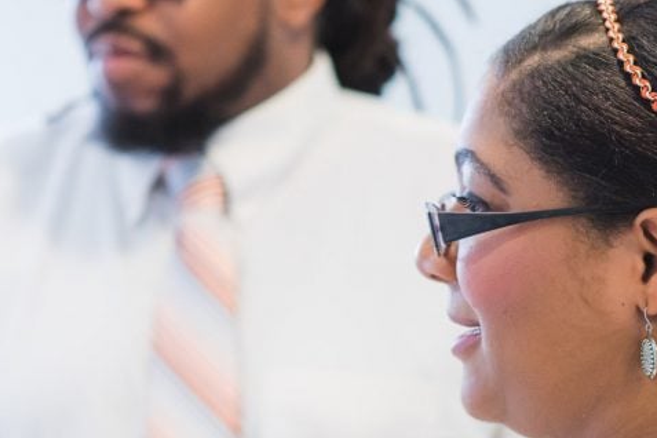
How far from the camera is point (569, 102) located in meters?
1.19

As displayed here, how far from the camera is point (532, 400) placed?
1244mm

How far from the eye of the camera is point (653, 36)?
1.18m

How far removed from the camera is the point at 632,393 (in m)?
1.18

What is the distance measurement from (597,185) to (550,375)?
6.6 inches

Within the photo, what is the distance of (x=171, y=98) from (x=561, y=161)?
1099 mm

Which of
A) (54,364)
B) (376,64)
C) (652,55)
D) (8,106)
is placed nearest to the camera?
(652,55)

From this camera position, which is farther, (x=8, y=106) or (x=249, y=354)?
(x=8, y=106)

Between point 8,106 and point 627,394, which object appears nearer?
point 627,394

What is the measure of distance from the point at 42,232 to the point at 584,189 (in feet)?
4.05

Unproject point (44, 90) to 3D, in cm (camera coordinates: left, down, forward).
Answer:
(61, -27, 312)

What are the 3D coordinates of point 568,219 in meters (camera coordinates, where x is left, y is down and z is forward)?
(-0.19, 0.00, 1.19)

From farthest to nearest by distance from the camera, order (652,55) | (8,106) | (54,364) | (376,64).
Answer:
(8,106), (376,64), (54,364), (652,55)

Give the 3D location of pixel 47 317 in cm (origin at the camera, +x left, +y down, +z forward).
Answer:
(42, 15, 214)

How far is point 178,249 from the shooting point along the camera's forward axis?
216cm

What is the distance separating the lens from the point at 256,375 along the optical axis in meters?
2.12

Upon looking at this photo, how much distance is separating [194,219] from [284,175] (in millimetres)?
185

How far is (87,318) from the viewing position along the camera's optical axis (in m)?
2.14

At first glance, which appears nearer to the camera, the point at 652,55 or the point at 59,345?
the point at 652,55

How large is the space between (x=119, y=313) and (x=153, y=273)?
84 millimetres

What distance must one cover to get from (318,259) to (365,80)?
0.40m

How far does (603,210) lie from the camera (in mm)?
1175

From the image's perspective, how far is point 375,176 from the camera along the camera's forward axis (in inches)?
90.7
